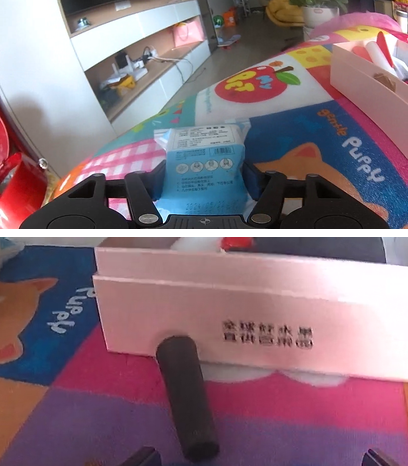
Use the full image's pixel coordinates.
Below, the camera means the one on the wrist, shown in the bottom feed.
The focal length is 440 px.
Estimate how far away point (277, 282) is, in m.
0.216
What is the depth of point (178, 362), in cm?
22.3
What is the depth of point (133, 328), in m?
0.246
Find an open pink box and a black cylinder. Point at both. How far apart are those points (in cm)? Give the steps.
Open pink box: pixel (277, 314), depth ≈ 22.5 cm
Black cylinder: pixel (189, 400), depth ≈ 20.5 cm
Difference across the image ≈ 5.9 cm
Depth difference = 22.5 - 20.5 = 2.0 cm
Distance = sqrt(difference across the image^2 + depth difference^2) = sqrt(5.9^2 + 2.0^2) = 6.2 cm
